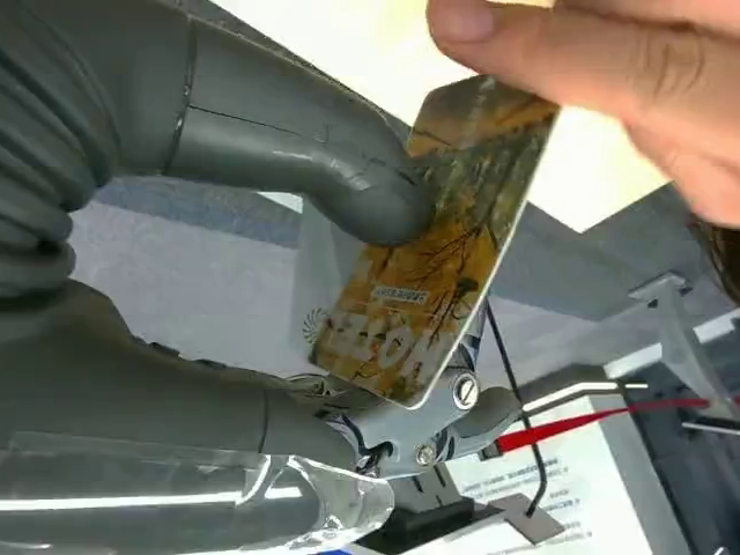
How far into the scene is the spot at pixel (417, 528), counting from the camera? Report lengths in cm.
Roughly 96.5 cm.

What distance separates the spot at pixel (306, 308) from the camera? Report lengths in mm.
It's 1332 mm away.

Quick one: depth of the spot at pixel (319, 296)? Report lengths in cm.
Roughly 130.6 cm.

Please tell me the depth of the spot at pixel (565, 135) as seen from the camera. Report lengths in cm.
39.9 cm.

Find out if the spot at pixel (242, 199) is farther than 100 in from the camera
no

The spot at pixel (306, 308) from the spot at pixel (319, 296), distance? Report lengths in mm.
Straight line: 54 mm.

